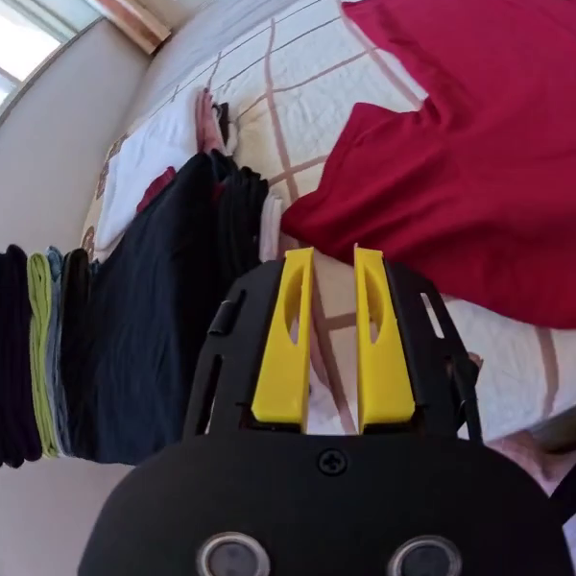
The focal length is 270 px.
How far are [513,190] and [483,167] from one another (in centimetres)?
3.5

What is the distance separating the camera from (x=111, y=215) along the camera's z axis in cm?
39.4

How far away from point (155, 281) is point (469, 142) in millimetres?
293

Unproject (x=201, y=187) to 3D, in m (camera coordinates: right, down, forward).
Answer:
(-0.077, -0.085, 0.219)

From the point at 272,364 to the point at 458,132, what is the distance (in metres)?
0.262

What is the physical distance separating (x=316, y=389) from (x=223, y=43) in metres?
0.961

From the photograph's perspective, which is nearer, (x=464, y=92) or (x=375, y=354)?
(x=375, y=354)

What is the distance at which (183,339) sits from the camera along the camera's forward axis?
0.479 ft

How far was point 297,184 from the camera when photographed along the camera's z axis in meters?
0.298

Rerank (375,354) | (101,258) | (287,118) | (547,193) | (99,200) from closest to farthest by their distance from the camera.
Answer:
(375,354) < (547,193) < (287,118) < (101,258) < (99,200)

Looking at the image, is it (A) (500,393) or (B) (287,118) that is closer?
(A) (500,393)

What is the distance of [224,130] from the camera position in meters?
0.375

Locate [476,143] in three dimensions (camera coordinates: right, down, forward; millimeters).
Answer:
(172, -130, 184)

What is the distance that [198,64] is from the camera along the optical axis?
657 millimetres

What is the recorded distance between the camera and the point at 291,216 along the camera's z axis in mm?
264

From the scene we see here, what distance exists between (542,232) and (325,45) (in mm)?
455

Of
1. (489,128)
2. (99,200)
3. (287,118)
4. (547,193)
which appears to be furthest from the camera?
(99,200)

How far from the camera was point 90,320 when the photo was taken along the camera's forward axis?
0.334 m

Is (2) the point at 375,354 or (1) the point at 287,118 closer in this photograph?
(2) the point at 375,354

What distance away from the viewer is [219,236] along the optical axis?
0.686ft

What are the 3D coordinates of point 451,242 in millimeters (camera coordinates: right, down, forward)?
(133, -35, 191)

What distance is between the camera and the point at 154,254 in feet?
0.640

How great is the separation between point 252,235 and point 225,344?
153 millimetres
